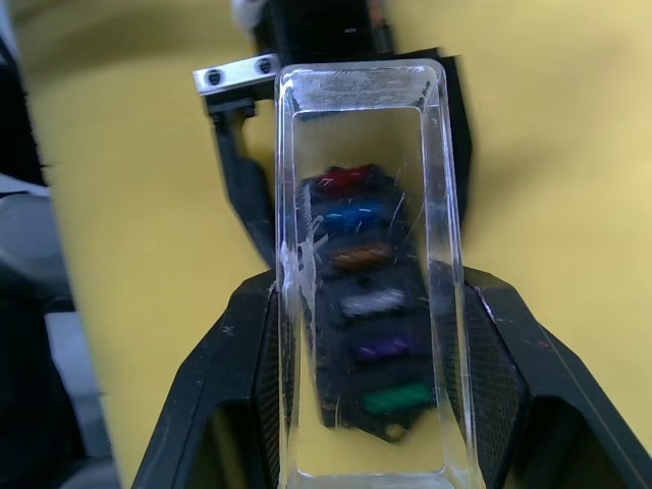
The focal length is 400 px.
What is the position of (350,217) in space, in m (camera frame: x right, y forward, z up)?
(0.007, 0.113, 0.007)

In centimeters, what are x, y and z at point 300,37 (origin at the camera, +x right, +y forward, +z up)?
(-0.9, 14.6, 7.6)

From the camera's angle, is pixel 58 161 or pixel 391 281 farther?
pixel 58 161

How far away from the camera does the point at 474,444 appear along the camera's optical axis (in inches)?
2.96

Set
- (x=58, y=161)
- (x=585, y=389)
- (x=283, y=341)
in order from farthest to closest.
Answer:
(x=58, y=161) → (x=283, y=341) → (x=585, y=389)

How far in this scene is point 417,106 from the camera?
0.106m

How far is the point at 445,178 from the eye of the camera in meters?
0.100

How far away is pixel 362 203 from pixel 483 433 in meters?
0.066

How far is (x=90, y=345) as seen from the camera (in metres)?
0.176

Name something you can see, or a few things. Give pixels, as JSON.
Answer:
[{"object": "clear cover", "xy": [362, 256]}]

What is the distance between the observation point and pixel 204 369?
2.48 inches

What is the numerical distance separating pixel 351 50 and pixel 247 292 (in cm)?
10.9

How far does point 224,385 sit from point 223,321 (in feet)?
0.044

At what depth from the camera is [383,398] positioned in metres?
0.100

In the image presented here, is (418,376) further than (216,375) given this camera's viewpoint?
Yes

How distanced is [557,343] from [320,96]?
77 millimetres

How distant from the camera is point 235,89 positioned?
0.155 metres

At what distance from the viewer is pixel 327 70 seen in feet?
0.317
